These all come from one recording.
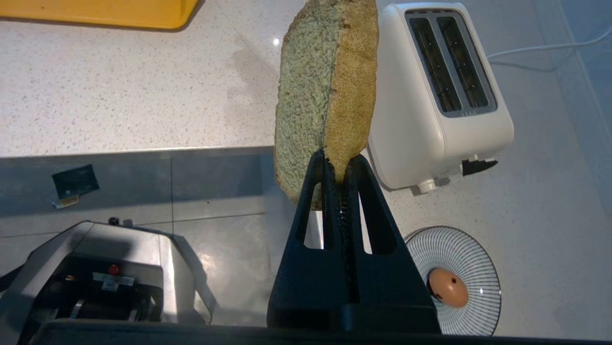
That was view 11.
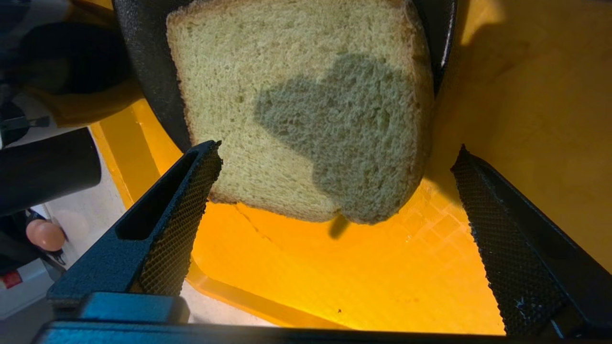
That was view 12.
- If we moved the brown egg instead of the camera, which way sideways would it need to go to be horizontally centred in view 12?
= right
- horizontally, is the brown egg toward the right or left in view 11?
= right
